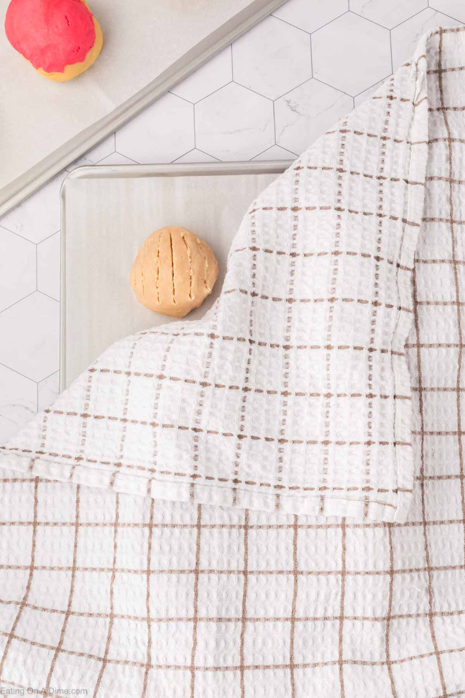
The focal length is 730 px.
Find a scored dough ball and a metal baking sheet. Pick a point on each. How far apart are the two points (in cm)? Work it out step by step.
Scored dough ball: pixel (173, 272), depth ≈ 59.6 cm
Metal baking sheet: pixel (124, 227), depth ≈ 64.2 cm
Offset in the image plane ≈ 6.4 cm
Depth offset = 64.2 - 59.6 = 4.6 cm
Straight-line distance = sqrt(offset in the image plane^2 + depth offset^2) = sqrt(6.4^2 + 4.6^2) = 7.9 cm
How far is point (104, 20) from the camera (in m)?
0.690
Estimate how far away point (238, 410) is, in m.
0.546
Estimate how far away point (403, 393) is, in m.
0.552
